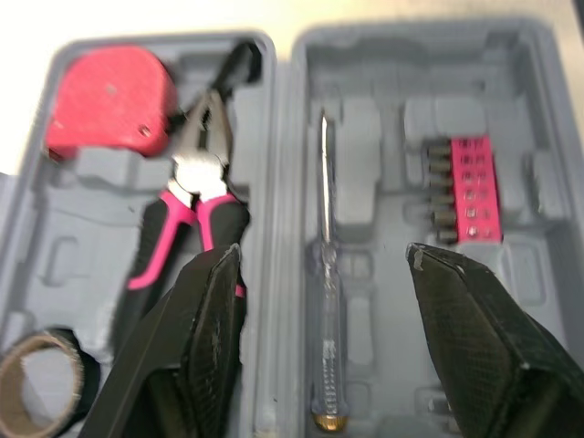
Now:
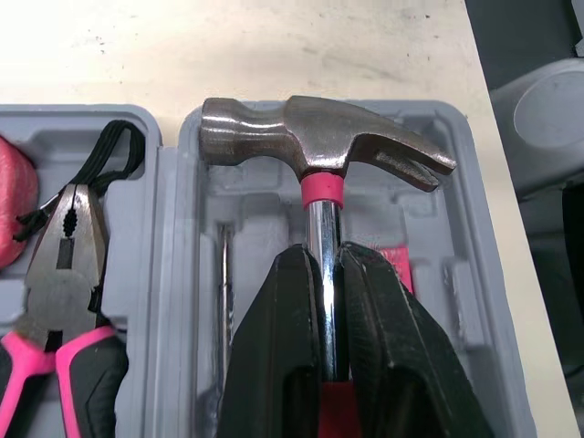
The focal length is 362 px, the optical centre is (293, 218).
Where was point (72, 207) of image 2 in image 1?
[207, 106]
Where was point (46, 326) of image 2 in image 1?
[190, 189]
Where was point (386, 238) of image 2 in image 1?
[469, 130]
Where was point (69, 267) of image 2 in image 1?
[206, 150]
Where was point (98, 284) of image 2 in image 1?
[227, 162]
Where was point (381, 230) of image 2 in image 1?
[465, 122]
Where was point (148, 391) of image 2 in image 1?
[267, 237]
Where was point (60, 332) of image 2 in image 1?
[199, 195]
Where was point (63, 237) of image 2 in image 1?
[201, 128]
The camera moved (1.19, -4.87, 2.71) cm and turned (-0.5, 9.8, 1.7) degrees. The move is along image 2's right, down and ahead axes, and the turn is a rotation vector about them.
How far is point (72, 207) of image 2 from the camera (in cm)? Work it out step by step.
In image 1: (207, 106)
Lens distortion: small
With the camera's turn undone = (207, 106) rotated by (0.5, -9.8, -1.7) degrees = (134, 99)
Shift in y = 99 - 207 = -108 px
Pixels from centre = 99 - 218 = -119 px
Depth = (focal length * move down - pixels from centre * move ahead) / shift = (362 * (-4.87) - (-119) * 2.71) / (-108) = (-1762.94 - (-322.49)) / (-108) = -1440.45 / (-108) = 13.3 cm
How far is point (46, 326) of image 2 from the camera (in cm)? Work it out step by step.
In image 1: (190, 189)
Lens distortion: small
With the camera's turn undone = (190, 189) rotated by (0.5, -9.8, -1.7) degrees = (118, 188)
Shift in y = 188 - 326 = -138 px
Pixels from centre = 188 - 218 = -30 px
Depth = (focal length * move down - pixels from centre * move ahead) / shift = (362 * (-4.87) - (-30) * 2.71) / (-138) = (-1762.94 - (-81.3)) / (-138) = -1681.64 / (-138) = 12.2 cm
